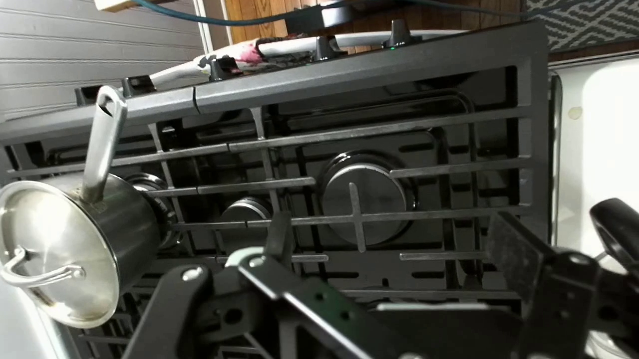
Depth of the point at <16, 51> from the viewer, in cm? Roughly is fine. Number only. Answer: 74
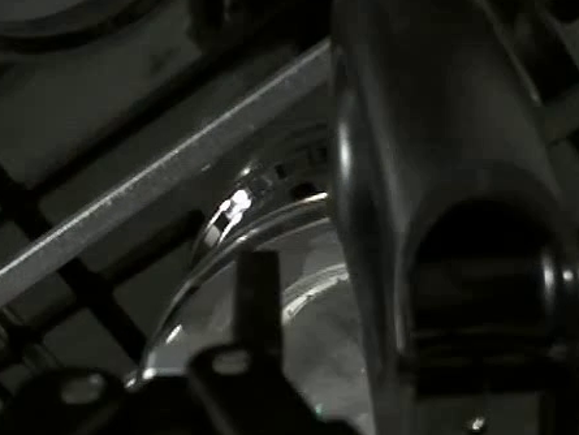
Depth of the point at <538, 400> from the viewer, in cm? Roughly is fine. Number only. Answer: 15
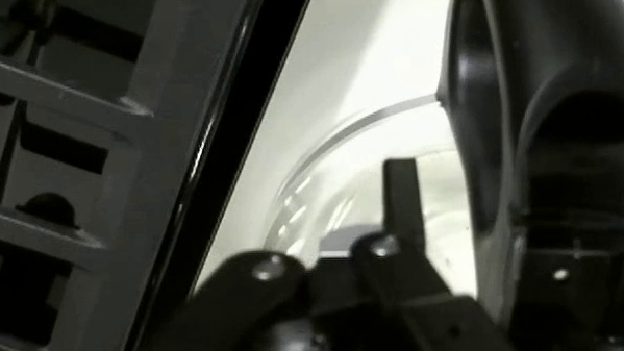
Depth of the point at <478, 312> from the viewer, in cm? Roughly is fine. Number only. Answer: 10
